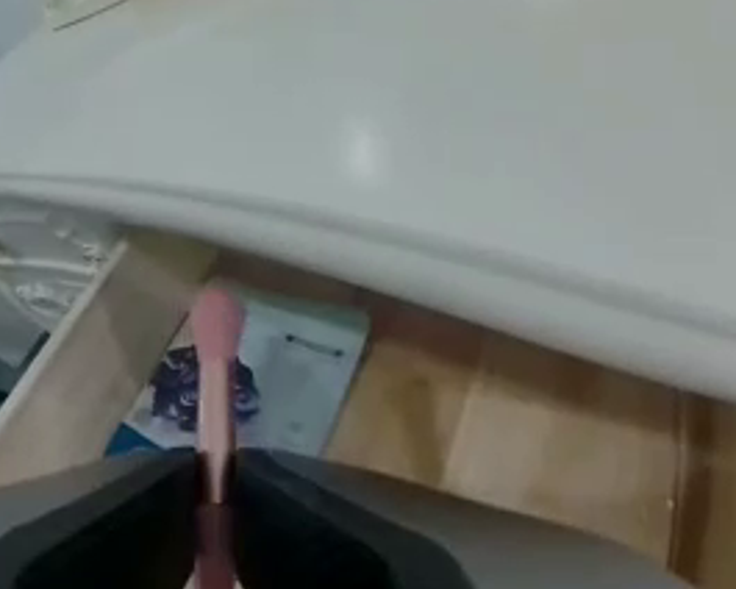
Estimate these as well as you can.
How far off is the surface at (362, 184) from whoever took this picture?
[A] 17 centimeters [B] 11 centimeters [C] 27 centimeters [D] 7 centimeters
B
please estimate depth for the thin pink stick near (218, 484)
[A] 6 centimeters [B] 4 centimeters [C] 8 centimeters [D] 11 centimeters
D
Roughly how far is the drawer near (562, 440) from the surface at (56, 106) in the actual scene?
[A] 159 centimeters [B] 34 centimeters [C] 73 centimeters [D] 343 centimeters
B
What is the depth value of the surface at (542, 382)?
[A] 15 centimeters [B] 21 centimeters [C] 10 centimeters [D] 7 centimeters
B
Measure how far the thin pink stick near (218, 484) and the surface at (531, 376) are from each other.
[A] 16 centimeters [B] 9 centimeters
A
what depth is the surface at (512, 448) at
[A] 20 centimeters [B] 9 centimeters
A
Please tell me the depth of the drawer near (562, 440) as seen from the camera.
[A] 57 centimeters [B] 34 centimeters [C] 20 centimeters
C
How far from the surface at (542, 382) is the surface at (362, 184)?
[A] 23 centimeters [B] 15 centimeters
B
